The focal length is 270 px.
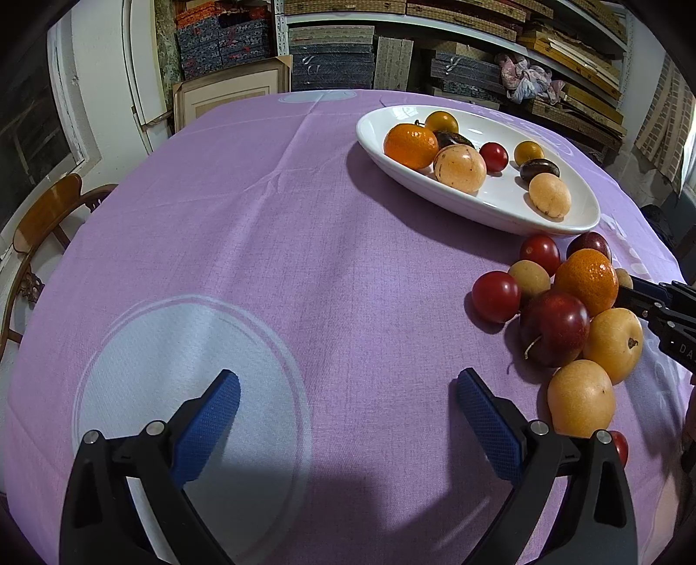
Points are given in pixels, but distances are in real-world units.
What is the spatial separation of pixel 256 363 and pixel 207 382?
0.03 metres

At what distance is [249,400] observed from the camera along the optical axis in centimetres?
11.0

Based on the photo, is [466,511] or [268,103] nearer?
[466,511]

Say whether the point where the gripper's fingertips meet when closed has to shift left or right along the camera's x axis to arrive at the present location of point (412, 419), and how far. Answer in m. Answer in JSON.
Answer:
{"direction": "right", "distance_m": 0.028}

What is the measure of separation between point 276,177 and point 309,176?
0.105 ft

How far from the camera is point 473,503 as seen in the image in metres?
0.08

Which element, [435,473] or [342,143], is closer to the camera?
[435,473]

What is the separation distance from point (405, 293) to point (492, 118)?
21.16 inches

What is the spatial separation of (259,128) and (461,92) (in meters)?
1.16

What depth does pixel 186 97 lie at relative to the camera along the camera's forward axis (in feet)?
2.90

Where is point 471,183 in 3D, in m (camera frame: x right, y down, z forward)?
(0.092, -0.085, 0.174)

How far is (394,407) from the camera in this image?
0.11 metres

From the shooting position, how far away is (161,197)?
218mm

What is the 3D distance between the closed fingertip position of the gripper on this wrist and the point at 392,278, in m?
0.06

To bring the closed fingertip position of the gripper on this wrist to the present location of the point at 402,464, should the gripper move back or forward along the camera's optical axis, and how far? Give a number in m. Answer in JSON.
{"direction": "back", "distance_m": 0.037}

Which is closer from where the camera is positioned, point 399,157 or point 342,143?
point 399,157

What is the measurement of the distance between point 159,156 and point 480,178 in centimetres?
44.1

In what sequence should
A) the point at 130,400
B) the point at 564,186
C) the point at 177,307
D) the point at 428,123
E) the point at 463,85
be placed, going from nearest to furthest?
the point at 130,400 < the point at 177,307 < the point at 564,186 < the point at 428,123 < the point at 463,85

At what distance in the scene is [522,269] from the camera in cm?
12.9

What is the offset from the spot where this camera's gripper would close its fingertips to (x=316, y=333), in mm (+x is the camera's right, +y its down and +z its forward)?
(-16, -16, 0)

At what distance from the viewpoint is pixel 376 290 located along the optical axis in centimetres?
14.7

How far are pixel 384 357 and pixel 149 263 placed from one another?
0.18 m

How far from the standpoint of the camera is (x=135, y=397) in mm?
104

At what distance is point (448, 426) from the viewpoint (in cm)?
10.3

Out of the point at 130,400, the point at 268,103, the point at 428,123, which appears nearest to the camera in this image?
the point at 130,400

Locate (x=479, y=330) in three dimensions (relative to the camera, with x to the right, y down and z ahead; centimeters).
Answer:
(7.0, 1.9, 13.1)

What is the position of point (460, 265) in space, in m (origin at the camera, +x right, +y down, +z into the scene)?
(0.070, -0.019, 0.159)
